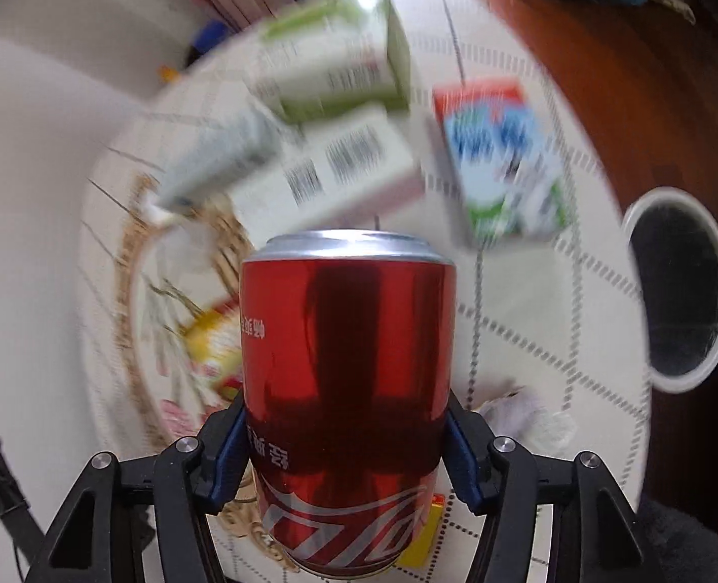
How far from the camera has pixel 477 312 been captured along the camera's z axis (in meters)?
0.142

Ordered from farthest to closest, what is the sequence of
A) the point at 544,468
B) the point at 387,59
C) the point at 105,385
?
the point at 105,385 → the point at 387,59 → the point at 544,468

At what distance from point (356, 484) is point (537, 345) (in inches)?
4.25

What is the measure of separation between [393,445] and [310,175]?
0.119 m

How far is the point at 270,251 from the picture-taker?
76mm

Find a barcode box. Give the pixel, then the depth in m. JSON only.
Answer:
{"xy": [342, 166], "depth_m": 0.134}

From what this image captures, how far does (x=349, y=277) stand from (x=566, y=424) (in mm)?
138

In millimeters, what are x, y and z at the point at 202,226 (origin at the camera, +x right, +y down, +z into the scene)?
(-112, -48, 203)

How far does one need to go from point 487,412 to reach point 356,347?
10.4 cm

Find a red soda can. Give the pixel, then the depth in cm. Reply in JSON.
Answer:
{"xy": [347, 343], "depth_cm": 6.8}

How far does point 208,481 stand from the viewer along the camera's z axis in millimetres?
62

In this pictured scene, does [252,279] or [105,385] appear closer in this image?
[252,279]

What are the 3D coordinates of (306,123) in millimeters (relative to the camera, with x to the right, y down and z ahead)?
(-31, -104, 171)

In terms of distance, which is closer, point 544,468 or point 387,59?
point 544,468

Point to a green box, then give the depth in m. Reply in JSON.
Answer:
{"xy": [332, 60], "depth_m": 0.116}

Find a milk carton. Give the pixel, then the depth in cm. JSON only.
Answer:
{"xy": [504, 156], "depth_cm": 11.9}

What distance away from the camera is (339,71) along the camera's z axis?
4.87 inches

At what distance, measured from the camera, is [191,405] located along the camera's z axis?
0.198 m

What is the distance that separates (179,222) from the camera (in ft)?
0.697

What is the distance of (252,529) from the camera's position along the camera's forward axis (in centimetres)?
17.6

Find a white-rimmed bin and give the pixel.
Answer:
[677, 386]

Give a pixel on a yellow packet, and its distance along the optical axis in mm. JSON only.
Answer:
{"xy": [423, 541], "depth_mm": 129}

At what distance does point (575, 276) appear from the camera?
12.6 cm
